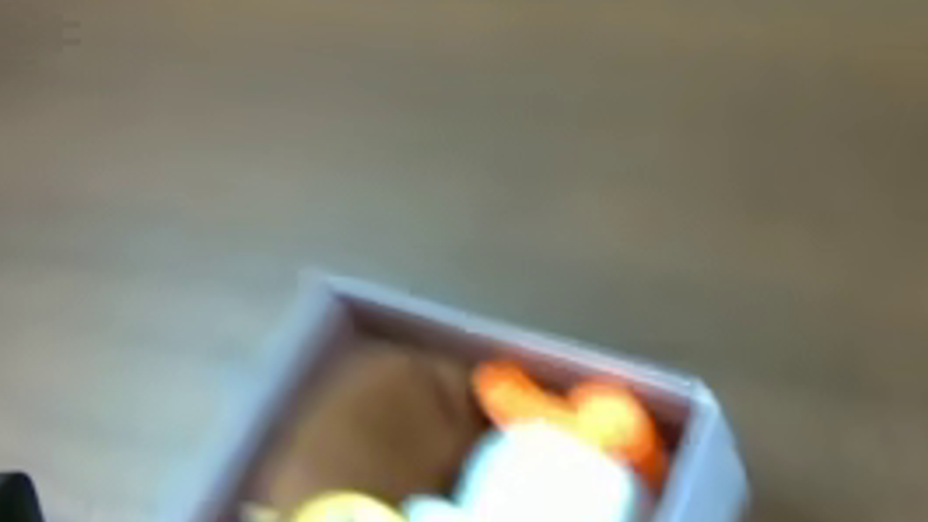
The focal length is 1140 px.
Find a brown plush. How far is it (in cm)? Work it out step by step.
Location: (379, 432)
Opposite edges: (286, 428), (486, 422)
Size in the image = √((486 - 286)² + (428 - 422)²) = 200 px
True size ≈ 8.3 cm
Depth = focal length · true size / size in the image = 1140 · 8.3 / 200 = 47.3 cm
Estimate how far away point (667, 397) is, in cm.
45.4
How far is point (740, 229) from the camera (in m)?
0.590
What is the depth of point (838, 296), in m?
0.553
